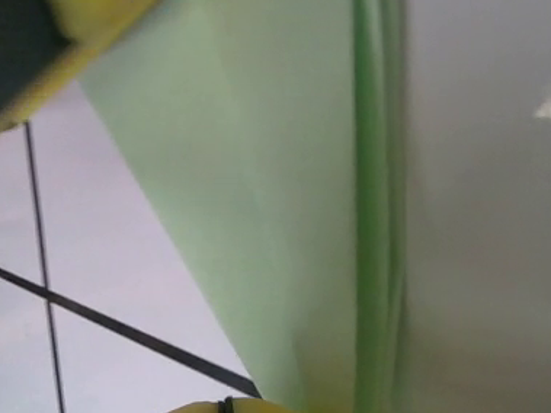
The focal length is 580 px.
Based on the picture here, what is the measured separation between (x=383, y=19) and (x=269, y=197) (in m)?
0.04

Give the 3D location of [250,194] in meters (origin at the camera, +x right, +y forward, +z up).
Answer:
(-0.005, 0.107, 0.002)

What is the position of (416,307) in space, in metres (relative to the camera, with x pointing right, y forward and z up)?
(0.021, 0.090, -0.015)

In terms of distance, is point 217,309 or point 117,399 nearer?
point 217,309

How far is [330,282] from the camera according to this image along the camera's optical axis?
0.321ft

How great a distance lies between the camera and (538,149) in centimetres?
7.5

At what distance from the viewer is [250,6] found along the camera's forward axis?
0.10 meters

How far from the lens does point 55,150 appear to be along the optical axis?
154mm

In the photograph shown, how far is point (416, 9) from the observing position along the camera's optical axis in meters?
0.08

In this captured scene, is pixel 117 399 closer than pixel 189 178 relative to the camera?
No

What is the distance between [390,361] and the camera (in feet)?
0.31

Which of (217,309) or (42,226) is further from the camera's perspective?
(42,226)

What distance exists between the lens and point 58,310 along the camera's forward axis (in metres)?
0.17

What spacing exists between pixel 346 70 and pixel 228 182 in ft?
0.11

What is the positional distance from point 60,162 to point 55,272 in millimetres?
36

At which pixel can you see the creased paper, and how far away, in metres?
(288,183), 0.101 metres

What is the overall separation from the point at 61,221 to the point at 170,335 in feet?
0.17

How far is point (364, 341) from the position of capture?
9.6 cm
